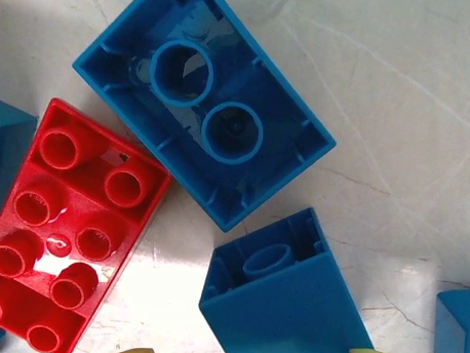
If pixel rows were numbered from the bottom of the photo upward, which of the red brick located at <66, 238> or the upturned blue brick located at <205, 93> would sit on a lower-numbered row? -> the red brick
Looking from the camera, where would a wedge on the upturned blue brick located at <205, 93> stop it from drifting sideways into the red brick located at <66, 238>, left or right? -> left
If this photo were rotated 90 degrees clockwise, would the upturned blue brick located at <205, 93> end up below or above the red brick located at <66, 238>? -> below
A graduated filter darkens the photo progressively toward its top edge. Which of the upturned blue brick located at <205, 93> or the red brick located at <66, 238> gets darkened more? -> the upturned blue brick
